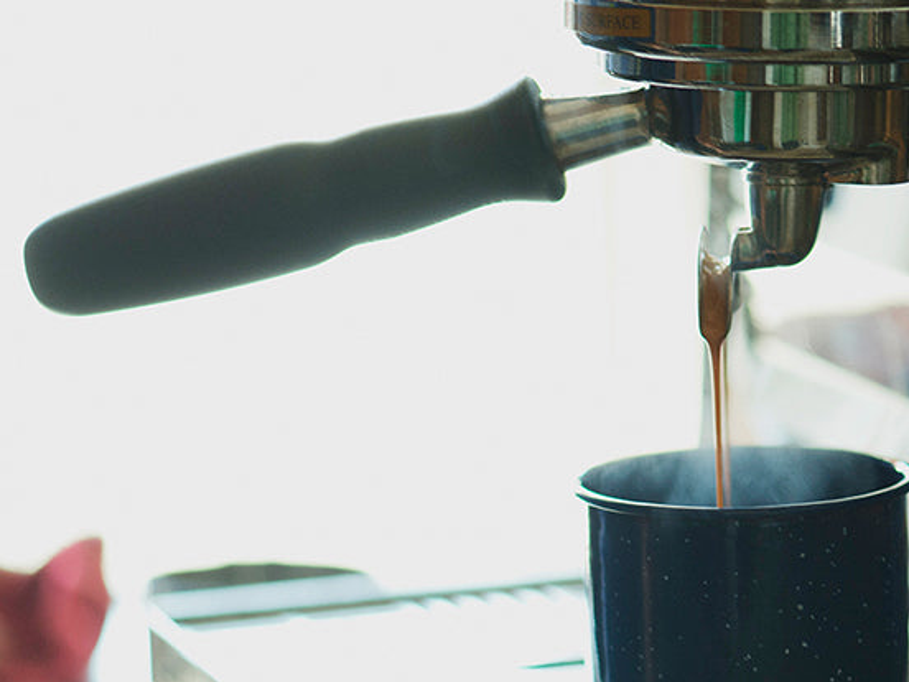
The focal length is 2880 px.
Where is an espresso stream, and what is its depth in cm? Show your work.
Location: (715, 343)
Opposite edges: (708, 254), (725, 504)
Size in the image = sqrt((725 - 708)**2 + (504 - 254)**2) = 251 px
True size ~ 6.0 cm
Depth = focal length * true size / size in the image = 2880 * 6.0 / 251 = 68.8 cm
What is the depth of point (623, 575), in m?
0.67
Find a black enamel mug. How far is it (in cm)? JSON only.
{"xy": [751, 628], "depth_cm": 65.8}
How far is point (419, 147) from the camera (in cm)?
66.4
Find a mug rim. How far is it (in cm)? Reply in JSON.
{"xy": [748, 511], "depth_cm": 65.3}
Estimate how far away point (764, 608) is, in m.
0.66
